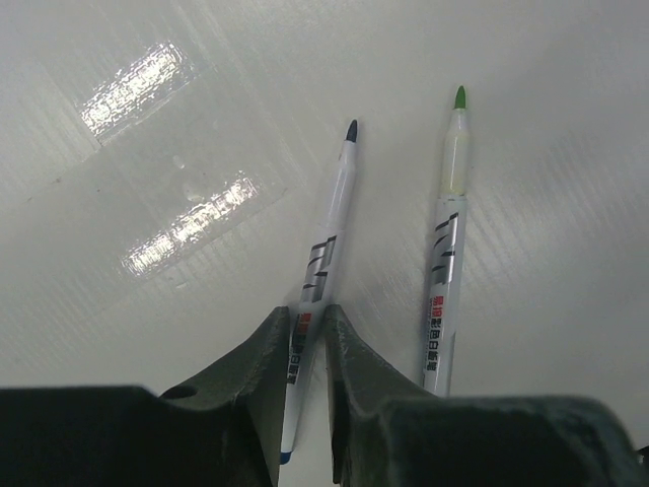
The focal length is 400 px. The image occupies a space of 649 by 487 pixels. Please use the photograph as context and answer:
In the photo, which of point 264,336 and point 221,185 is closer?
point 264,336

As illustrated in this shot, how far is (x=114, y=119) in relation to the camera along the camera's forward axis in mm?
128

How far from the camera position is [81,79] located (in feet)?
0.409

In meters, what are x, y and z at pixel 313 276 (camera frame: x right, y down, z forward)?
(-0.006, 0.010, 0.140)

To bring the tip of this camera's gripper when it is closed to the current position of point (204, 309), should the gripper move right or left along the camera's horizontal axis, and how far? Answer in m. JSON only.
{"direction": "left", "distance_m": 0.038}

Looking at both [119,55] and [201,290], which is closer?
[119,55]

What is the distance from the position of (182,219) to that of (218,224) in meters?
0.013

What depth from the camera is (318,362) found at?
5.93 inches

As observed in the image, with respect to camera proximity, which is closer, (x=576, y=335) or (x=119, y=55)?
(x=119, y=55)

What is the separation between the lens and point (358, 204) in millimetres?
133

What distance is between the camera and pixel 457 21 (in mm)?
117

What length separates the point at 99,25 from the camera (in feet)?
0.394

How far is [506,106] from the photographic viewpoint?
4.84 inches

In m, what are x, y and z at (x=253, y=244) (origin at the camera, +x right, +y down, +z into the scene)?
(-0.027, -0.001, 0.138)

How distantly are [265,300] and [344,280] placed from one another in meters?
0.030

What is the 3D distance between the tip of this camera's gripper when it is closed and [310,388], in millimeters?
31

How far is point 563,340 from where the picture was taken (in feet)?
0.476

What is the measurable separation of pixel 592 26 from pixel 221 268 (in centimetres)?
14.0

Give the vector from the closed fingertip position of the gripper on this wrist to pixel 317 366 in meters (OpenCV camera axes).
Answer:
(0.004, 0.021, 0.003)

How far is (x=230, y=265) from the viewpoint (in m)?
0.141

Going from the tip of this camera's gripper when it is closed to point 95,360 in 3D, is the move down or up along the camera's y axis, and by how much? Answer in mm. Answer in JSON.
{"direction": "down", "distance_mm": 20}

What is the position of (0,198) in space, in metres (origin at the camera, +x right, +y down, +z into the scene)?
(-0.115, -0.017, 0.137)

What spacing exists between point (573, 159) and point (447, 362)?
8.0 cm

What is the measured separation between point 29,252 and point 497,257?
16.8 centimetres

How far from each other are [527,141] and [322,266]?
7.9cm
